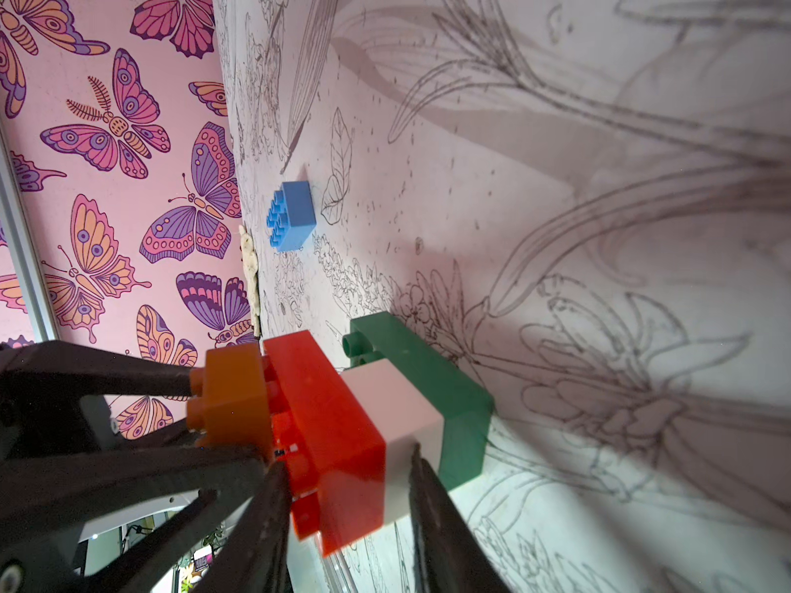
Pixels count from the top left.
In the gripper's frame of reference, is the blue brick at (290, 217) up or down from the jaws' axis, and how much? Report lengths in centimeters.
Up by 2.7 centimeters.
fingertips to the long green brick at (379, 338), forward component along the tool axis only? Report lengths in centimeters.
5.0 centimeters.
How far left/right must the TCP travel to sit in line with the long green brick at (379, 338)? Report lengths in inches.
Right by 0.4 inches.
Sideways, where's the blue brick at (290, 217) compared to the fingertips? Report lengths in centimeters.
Left by 4.3 centimeters.
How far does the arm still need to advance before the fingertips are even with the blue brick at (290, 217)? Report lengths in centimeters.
16.5 centimeters.
